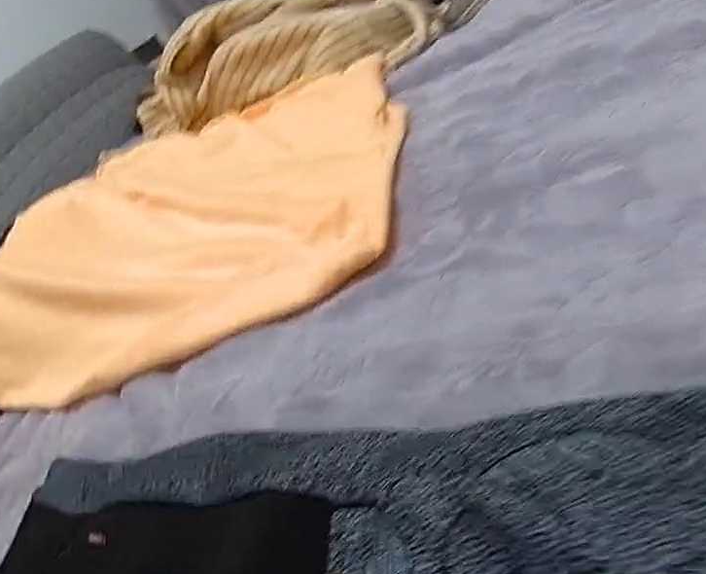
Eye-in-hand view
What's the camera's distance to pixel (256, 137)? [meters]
0.718 meters
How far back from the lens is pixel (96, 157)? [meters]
1.538 meters
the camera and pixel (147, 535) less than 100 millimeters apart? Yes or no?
no
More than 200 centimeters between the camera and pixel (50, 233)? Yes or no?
no
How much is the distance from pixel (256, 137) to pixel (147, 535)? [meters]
0.536 meters
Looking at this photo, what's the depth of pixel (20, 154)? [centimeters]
140.7 centimeters
